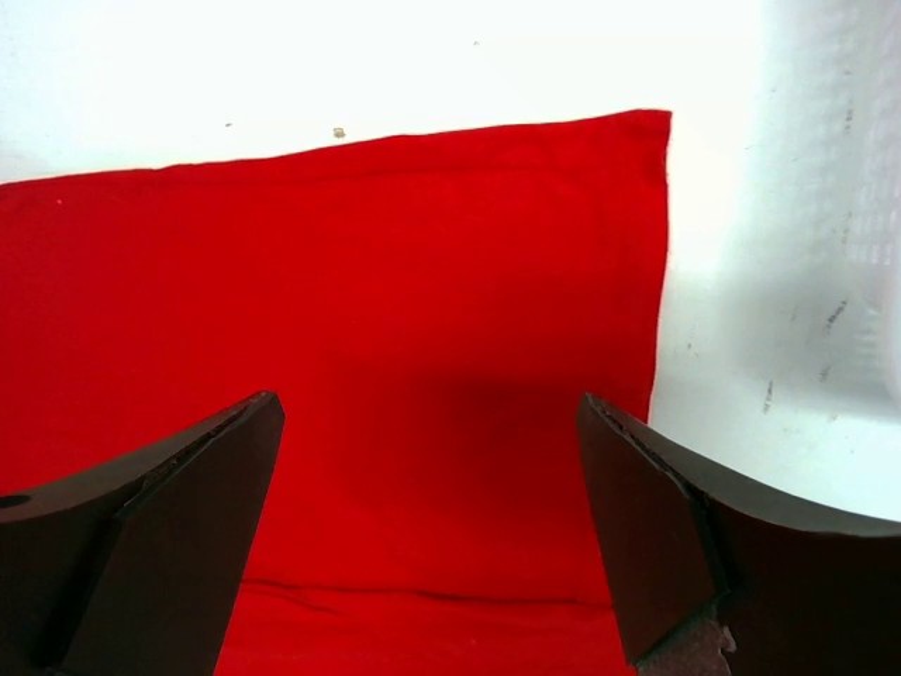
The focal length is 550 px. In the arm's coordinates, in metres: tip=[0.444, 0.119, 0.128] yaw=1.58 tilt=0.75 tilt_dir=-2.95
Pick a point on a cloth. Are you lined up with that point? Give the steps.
Cloth: pixel (430, 292)
Going straight down, the gripper lands at: (479, 344)
Gap right in the picture: about -0.024 m
Gap up in the picture: about 0.024 m
Picture right, in the arm's axes = (cos(yaw), sin(yaw)) = (cos(1.58), sin(1.58)) = (-0.009, 1.000)
Picture up, in the arm's axes = (-sin(yaw), cos(yaw)) = (-1.000, -0.009)
Move = gap right * picture right + gap up * picture up = -0.024 * (-0.009, 1.000) + 0.024 * (-1.000, -0.009) = (-0.024, -0.024) m
Target = tip + move = (0.444, 0.119) + (-0.024, -0.024) = (0.420, 0.095) m
Distance to move = sqrt((-0.024)^2 + (-0.024)^2) = 0.034 m
Lined up (within 0.02 m)? 0.034 >= 0.02, so no
